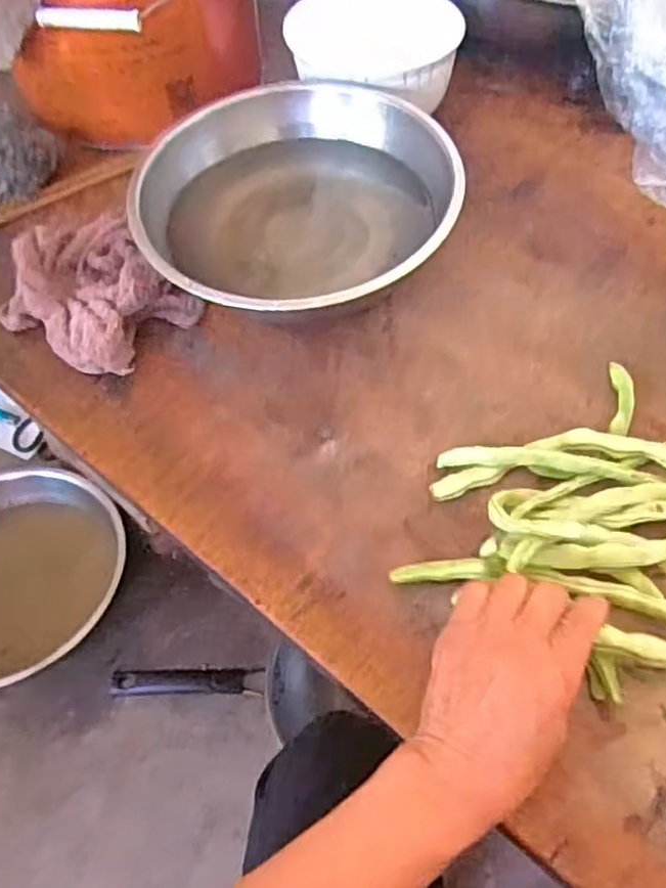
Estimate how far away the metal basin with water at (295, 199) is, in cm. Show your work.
Edge pixels: (126, 197), (465, 197)
Actual size ≈ 26.1 cm
Size in pixels = 465 - 126 = 339 px
Focal length ≈ 750 px
Depth = focal length × actual size / size in pixels = 750 × 26.1 / 339 = 57.7 cm
